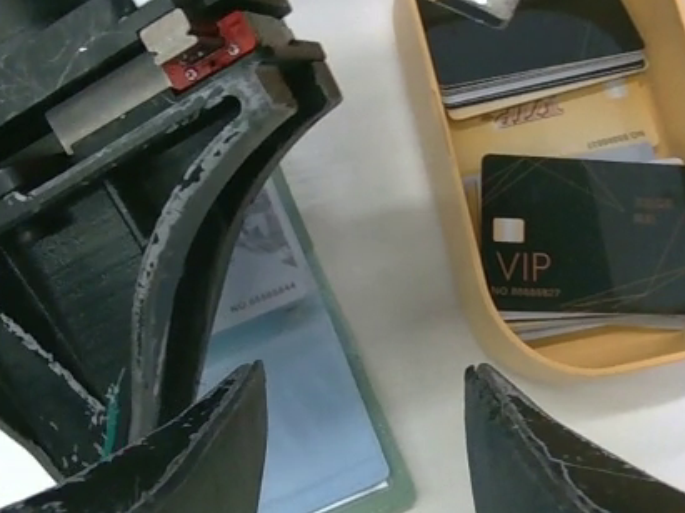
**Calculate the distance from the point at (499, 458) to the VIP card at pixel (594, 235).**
Somewhere around 17.1cm.

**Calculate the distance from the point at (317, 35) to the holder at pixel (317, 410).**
Somewhere around 15.3cm.

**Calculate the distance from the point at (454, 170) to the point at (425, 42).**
Somewhere around 4.8cm.

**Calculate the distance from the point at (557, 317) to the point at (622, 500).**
Somewhere around 18.4cm.

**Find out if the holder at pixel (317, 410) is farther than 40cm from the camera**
nope

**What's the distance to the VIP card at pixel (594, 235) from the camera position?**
25.7cm.

